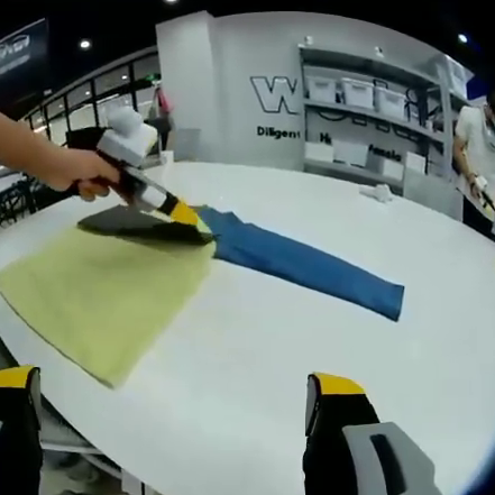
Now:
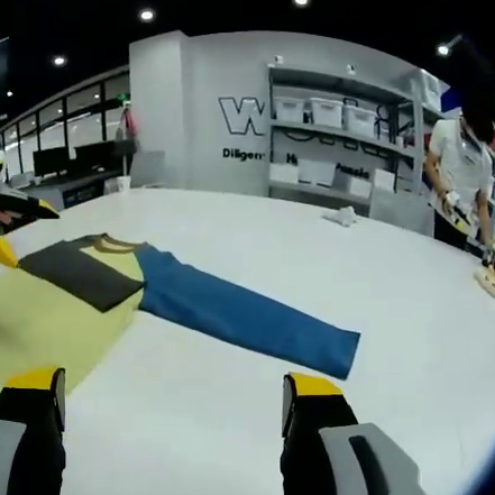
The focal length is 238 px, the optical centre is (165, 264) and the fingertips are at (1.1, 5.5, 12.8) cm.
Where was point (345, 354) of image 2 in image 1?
[394, 300]
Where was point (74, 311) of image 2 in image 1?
[151, 262]
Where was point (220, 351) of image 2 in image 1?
[295, 292]
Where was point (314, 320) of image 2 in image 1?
[366, 272]
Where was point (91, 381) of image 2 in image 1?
[172, 330]
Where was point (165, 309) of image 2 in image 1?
[240, 257]
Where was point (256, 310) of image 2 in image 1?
[319, 260]
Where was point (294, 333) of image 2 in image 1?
[352, 281]
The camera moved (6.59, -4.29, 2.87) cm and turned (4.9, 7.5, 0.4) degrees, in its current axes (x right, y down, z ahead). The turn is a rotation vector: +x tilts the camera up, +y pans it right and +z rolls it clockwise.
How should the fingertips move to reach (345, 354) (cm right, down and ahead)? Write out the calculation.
Same point in image 1: (394, 300)
Lens distortion: too large to triangulate
Depth by eye ≈ 21.5 cm
Right of the camera ≈ 22.1 cm
Down from the camera ≈ 11.0 cm
From the fingertips = (right, down, depth) - fingertips = (22.1, 11.0, 21.5) - (1.1, 5.5, 12.8) = (21.0, 5.5, 8.7) cm
If I closed now, would that point be between the fingertips? no
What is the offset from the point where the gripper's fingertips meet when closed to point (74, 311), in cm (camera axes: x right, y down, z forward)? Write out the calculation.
Same point in image 1: (151, 262)
Lens distortion: too large to triangulate
Depth by eye ≈ 33.2 cm
Right of the camera ≈ -13.6 cm
Down from the camera ≈ 7.0 cm
From the fingertips = (right, down, depth) - fingertips = (-13.6, 7.0, 33.2) - (1.1, 5.5, 12.8) = (-14.7, 1.5, 20.4) cm
If I closed now, would that point be between the fingertips? no
